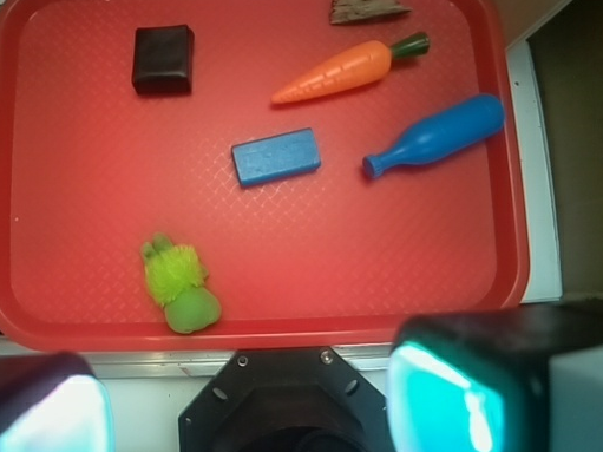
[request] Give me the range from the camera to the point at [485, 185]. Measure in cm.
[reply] 33.7
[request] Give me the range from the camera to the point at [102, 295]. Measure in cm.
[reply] 28.5
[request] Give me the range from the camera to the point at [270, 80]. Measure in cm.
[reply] 32.3
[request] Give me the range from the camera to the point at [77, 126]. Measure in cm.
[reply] 29.7
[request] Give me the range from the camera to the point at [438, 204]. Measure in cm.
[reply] 33.0
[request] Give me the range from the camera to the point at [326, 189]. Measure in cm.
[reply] 32.0
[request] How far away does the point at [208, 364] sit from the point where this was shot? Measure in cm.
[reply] 29.3
